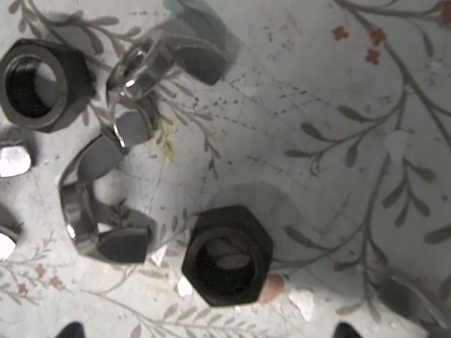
(1) the black nut at (227, 258) how wide
Give it in m. Answer in JSON.
Solution: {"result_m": 0.023}
